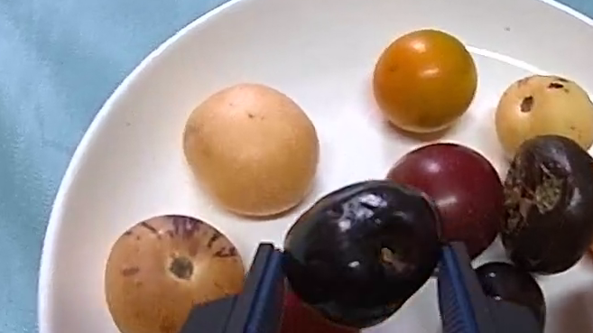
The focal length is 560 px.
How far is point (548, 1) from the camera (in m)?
0.230
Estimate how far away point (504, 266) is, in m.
0.165
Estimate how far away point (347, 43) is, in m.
0.223
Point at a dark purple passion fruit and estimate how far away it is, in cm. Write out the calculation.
Position in the image: (364, 252)
Endpoints: (306, 304), (421, 193)
Span in the image = sqrt((421 - 306)^2 + (304 - 193)^2) = 160 px
Physical span: about 3.4 cm
Depth = focal length * physical span / span in the image = 560 * 3.4 / 160 = 11.9 cm
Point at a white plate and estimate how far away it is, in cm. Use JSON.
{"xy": [323, 13], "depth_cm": 21.9}
